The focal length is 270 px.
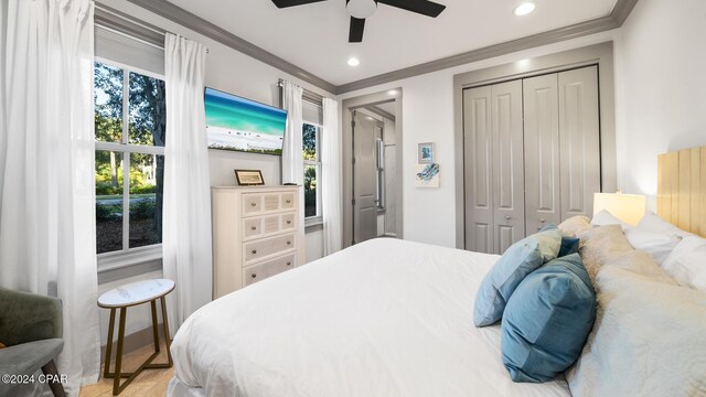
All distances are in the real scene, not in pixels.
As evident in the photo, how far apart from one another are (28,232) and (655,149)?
400 cm

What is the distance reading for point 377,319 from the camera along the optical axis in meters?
1.14

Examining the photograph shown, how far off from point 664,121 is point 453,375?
2165 mm

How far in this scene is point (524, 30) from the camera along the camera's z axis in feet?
8.61

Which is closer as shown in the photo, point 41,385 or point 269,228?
point 41,385

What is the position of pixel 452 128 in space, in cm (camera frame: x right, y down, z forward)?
(122, -85, 324)

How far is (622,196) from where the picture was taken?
6.08 feet

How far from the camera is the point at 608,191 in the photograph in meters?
2.48

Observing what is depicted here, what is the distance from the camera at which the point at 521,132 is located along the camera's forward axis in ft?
9.44

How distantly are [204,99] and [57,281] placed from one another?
1691 mm

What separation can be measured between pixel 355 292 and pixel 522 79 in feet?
9.61

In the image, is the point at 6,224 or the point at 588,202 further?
the point at 588,202

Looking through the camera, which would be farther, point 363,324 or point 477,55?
point 477,55

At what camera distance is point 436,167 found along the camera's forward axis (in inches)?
131

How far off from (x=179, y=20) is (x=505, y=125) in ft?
11.0

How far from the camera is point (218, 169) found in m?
2.65

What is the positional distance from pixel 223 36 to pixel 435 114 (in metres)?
2.48

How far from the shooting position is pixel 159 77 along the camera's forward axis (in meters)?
2.22

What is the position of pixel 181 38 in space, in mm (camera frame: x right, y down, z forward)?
(-1449, -1356, 2244)

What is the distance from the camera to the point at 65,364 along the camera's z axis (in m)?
1.62

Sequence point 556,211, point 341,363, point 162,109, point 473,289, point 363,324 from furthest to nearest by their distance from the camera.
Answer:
1. point 556,211
2. point 162,109
3. point 473,289
4. point 363,324
5. point 341,363

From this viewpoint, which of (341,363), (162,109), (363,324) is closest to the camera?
(341,363)

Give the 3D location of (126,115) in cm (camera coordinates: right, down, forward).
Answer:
(-180, -66, 211)
